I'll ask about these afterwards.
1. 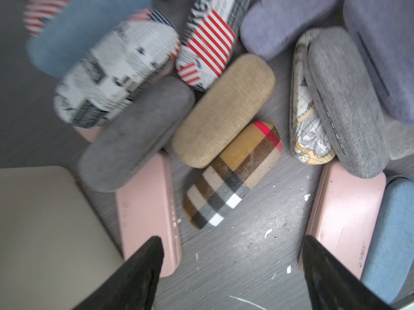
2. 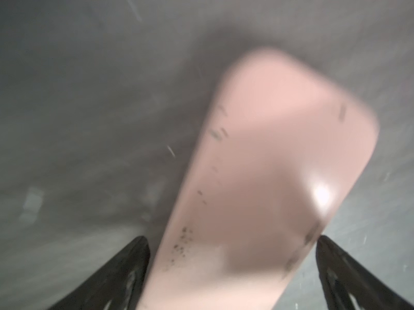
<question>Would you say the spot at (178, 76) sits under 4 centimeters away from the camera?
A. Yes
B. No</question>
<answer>B</answer>
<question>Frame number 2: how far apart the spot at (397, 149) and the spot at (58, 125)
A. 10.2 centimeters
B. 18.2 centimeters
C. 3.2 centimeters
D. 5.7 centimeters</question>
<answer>B</answer>
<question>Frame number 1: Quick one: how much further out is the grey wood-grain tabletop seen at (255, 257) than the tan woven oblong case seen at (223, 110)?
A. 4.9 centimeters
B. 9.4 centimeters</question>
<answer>A</answer>
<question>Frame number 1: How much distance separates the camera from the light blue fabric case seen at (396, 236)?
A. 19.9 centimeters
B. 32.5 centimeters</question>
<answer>A</answer>
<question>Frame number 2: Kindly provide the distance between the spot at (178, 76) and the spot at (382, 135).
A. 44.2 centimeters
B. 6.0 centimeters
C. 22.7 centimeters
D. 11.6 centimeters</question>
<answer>D</answer>
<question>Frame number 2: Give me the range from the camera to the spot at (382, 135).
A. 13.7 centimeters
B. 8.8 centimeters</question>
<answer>B</answer>
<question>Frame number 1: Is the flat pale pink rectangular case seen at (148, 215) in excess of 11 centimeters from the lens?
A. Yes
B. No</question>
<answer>A</answer>
